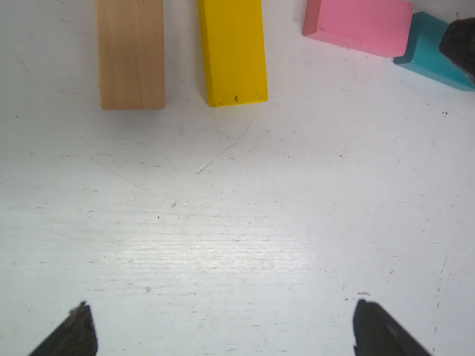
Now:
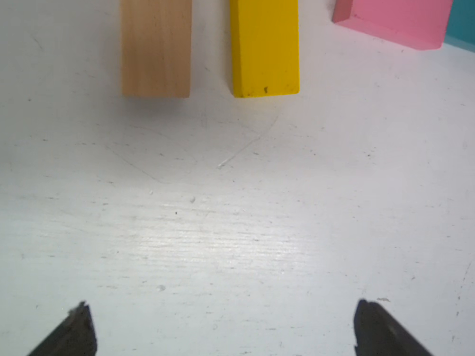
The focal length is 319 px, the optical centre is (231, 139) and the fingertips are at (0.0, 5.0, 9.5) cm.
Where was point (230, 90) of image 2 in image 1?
[204, 100]
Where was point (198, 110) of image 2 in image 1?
[175, 120]
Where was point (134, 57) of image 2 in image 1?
[111, 74]
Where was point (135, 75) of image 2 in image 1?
[112, 90]
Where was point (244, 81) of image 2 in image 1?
[215, 91]
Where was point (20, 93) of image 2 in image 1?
[7, 111]
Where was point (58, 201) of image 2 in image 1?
[46, 210]
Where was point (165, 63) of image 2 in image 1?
[140, 78]
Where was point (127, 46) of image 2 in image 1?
[104, 64]
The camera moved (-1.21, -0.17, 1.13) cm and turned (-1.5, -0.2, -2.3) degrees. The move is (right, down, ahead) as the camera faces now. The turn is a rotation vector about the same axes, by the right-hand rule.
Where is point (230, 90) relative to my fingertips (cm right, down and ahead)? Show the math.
In image 1: (204, 100)
Lens distortion: small
Without the rotation = (204, 100) rotated by (1.5, 0.2, 2.3) degrees = (207, 90)
Shift in x = 207 - 230 = -23 px
Pixels from centre = 207 - 231 = -24 px
Depth = (focal length · move right - pixels from centre · move ahead) / shift = (319 · (-1.21) - (-24) · 1.13) / (-23) = (-385.99 - (-27.12)) / (-23) = -358.87 / (-23) = 15.6 cm
Right of the camera = (x - centre x) · depth / focal length = (230 - 231) · 15.6 / 319 = 0.0 cm
Down from the camera = (y - centre y) · depth / focal length = (90 - 139) · 15.6 / 319 = -2.4 cm
From the fingertips = (right, down, depth) - fingertips = (0.0, -2.4, 15.6) - (0.0, 5.0, 9.5) = (0.0, -7.4, 6.1) cm
Would the fingertips close on that exact spot? no
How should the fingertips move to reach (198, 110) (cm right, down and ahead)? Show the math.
In image 1: (175, 120)
Lens distortion: small
Without the rotation = (175, 120) rotated by (1.5, 0.2, 2.3) degrees = (177, 109)
Shift in x = 177 - 198 = -21 px
Pixels from centre = 177 - 231 = -54 px
Depth = (focal length · move right - pixels from centre · move ahead) / shift = (319 · (-1.21) - (-54) · 1.13) / (-21) = (-385.99 - (-61.02)) / (-21) = -324.97 / (-21) = 15.5 cm
Right of the camera = (x - centre x) · depth / focal length = (198 - 231) · 15.5 / 319 = -1.6 cm
Down from the camera = (y - centre y) · depth / focal length = (110 - 139) · 15.5 / 319 = -1.4 cm
From the fingertips = (right, down, depth) - fingertips = (-1.6, -1.4, 15.5) - (0.0, 5.0, 9.5) = (-1.6, -6.4, 6.0) cm
Would the fingertips close on that exact spot? no
